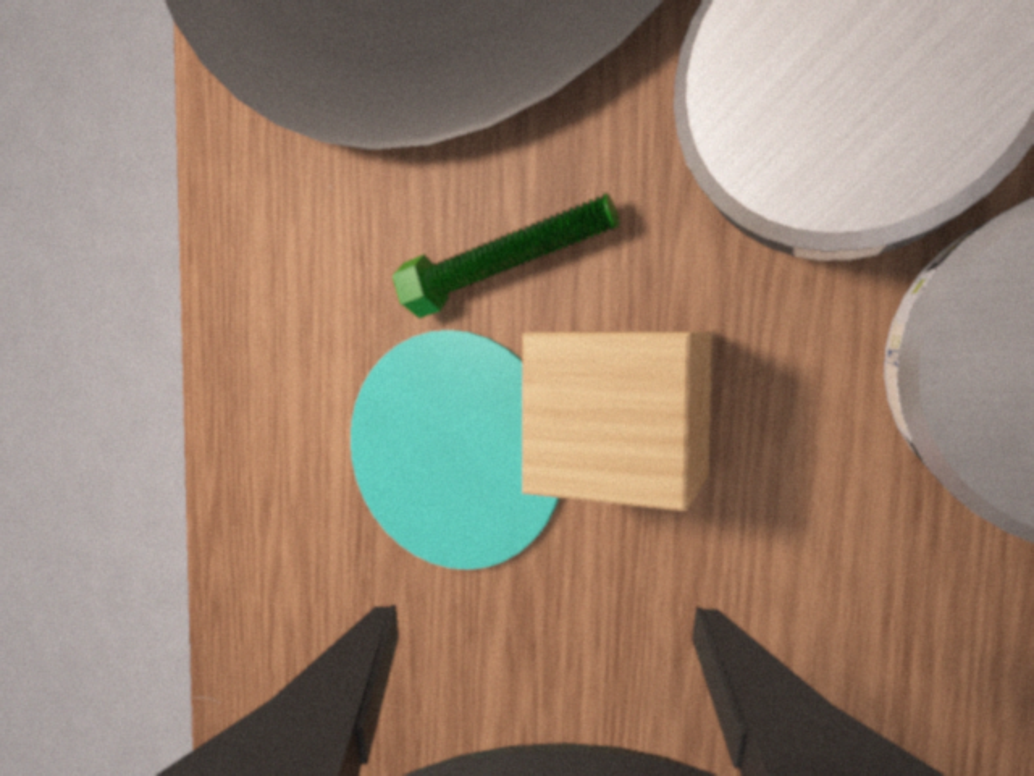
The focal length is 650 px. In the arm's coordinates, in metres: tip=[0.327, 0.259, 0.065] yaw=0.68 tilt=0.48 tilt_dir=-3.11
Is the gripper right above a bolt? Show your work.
Bolt: pixel (501, 254)
Going straight down, the gripper lands at: (655, 493)
Offset right in the image: about -0.050 m
Offset up in the image: about 0.079 m
Image right, in the arm's axes = (cos(yaw), sin(yaw)) = (cos(0.68), sin(0.68)) = (0.778, 0.629)
Image up, in the arm's axes = (-sin(yaw), cos(yaw)) = (-0.629, 0.778)
Move = offset right * image right + offset up * image up = -0.050 * (0.778, 0.629) + 0.079 * (-0.629, 0.778) = (-0.089, 0.030) m
Target = tip + move = (0.327, 0.259) + (-0.089, 0.030) = (0.238, 0.289) m
Length of the move = sqrt((-0.089)^2 + 0.030^2) = 0.094 m
Lined up (within 0.02 m)? 0.094 >= 0.02, so no
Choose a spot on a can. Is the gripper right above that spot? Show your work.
Can: pixel (853, 115)
Going straight down, the gripper lands at: (655, 493)
Offset right in the image: about 0.052 m
Offset up in the image: about 0.106 m
Image right, in the arm's axes = (cos(yaw), sin(yaw)) = (cos(0.68), sin(0.68)) = (0.778, 0.629)
Image up, in the arm's axes = (-sin(yaw), cos(yaw)) = (-0.629, 0.778)
Move = offset right * image right + offset up * image up = 0.052 * (0.778, 0.629) + 0.106 * (-0.629, 0.778) = (-0.026, 0.115) m
Target = tip + move = (0.327, 0.259) + (-0.026, 0.115) = (0.301, 0.374) m
Length of the move = sqrt((-0.026)^2 + 0.115^2) = 0.118 m
Lined up (within 0.02 m)? 0.118 >= 0.02, so no
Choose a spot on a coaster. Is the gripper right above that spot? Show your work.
Coaster: pixel (448, 450)
Going straight down, the gripper lands at: (655, 493)
Offset right in the image: about -0.076 m
Offset up in the image: about 0.009 m
Image right, in the arm's axes = (cos(yaw), sin(yaw)) = (cos(0.68), sin(0.68)) = (0.778, 0.629)
Image up, in the arm's axes = (-sin(yaw), cos(yaw)) = (-0.629, 0.778)
Move = offset right * image right + offset up * image up = -0.076 * (0.778, 0.629) + 0.009 * (-0.629, 0.778) = (-0.065, -0.041) m
Target = tip + move = (0.327, 0.259) + (-0.065, -0.041) = (0.262, 0.218) m
Length of the move = sqrt((-0.065)^2 + (-0.041)^2) = 0.077 m
Lined up (within 0.02 m)? 0.077 >= 0.02, so no
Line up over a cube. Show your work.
Cube: pixel (616, 416)
Going straight down, the gripper lands at: (655, 493)
Offset right in the image: about -0.001 m
Offset up in the image: about 0.032 m
Image right, in the arm's axes = (cos(yaw), sin(yaw)) = (cos(0.68), sin(0.68)) = (0.778, 0.629)
Image up, in the arm's axes = (-sin(yaw), cos(yaw)) = (-0.629, 0.778)
Move = offset right * image right + offset up * image up = -0.001 * (0.778, 0.629) + 0.032 * (-0.629, 0.778) = (-0.021, 0.024) m
Target = tip + move = (0.327, 0.259) + (-0.021, 0.024) = (0.306, 0.283) m
Length of the move = sqrt((-0.021)^2 + 0.024^2) = 0.032 m
Already lined up (within 0.02 m)? 0.032 >= 0.02, so no
